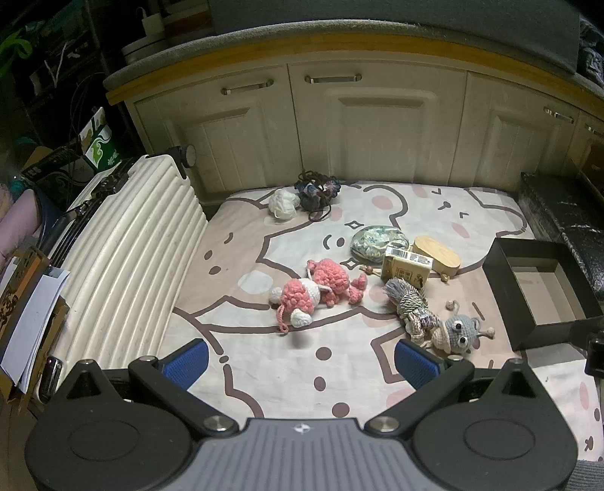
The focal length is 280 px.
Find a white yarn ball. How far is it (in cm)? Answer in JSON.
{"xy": [282, 204], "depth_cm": 54.3}
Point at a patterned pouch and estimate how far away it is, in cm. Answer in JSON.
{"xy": [376, 242], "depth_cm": 45.6}
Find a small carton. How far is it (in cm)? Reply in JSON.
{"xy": [406, 266], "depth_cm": 40.1}
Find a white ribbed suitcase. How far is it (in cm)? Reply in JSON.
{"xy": [125, 257], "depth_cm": 35.6}
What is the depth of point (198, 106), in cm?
48.3
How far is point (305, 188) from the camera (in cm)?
56.5
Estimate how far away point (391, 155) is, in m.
0.557
